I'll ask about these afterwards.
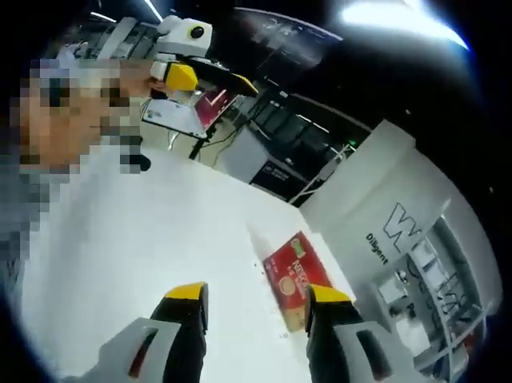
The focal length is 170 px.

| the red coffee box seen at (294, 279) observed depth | 1.3 feet |
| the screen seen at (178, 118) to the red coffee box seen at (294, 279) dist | 2.3 feet |
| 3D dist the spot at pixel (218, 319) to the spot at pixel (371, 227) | 8.3 feet |
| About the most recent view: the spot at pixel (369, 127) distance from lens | 8.8 feet |
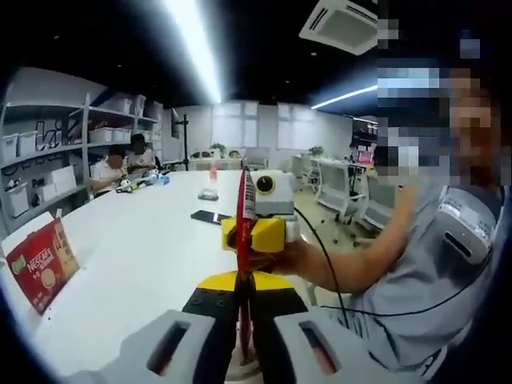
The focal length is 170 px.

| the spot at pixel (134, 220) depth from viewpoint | 2.0 feet |
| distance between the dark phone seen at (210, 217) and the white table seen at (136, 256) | 1.1 feet |
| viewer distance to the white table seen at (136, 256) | 1.3 feet |
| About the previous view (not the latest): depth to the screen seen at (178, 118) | 1.8 feet |
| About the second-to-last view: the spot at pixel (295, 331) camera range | 1.1 feet |
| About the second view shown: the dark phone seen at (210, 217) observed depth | 2.2 feet |
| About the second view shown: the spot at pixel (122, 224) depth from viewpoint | 1.8 feet |
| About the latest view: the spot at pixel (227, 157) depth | 12.1 feet |
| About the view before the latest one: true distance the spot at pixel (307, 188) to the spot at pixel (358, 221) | 3.2 feet |
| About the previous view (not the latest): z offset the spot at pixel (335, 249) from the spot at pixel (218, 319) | 7.0 feet |
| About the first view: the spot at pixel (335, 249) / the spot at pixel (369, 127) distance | 8.6 feet |
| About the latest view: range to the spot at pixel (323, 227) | 7.1 feet |
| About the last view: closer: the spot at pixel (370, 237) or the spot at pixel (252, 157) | the spot at pixel (370, 237) |
